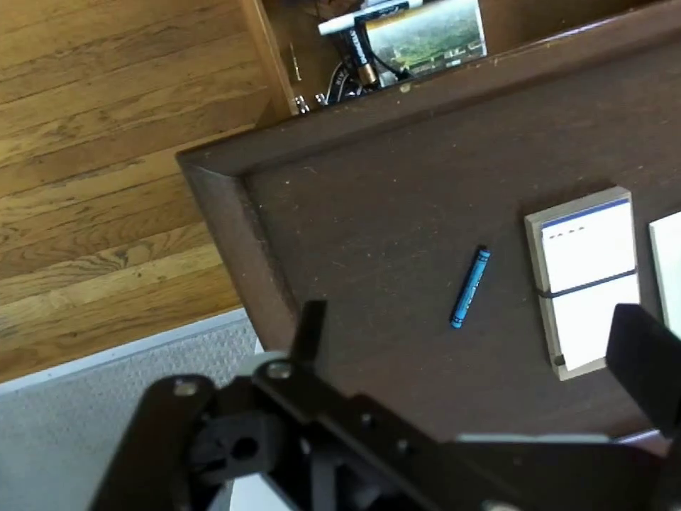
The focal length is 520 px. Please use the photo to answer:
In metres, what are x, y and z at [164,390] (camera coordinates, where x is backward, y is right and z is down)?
(-0.107, -0.035, 0.027)

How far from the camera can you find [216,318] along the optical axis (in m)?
1.190

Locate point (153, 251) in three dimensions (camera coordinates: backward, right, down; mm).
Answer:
(-1135, -398, -8)

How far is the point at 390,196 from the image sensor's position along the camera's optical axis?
1.315 feet

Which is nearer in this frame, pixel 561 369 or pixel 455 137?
pixel 455 137

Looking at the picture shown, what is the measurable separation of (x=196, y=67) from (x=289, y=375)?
3.210ft

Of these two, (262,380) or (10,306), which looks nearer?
(262,380)

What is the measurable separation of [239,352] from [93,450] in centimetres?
46.5

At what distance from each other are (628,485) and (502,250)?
0.357 metres

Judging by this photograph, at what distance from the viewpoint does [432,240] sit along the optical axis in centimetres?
41.9

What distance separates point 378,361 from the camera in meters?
0.463

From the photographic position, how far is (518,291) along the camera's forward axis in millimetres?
443

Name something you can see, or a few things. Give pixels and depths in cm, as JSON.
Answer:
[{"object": "short blue crayon-like marker", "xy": [471, 287], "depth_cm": 43.2}, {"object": "white paper", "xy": [585, 248], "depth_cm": 40.5}]

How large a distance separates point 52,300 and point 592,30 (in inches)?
46.46

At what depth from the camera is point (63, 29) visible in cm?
95.2

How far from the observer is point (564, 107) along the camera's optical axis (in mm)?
379

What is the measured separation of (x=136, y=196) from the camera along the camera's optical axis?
1.083 m

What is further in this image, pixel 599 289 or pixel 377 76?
pixel 377 76
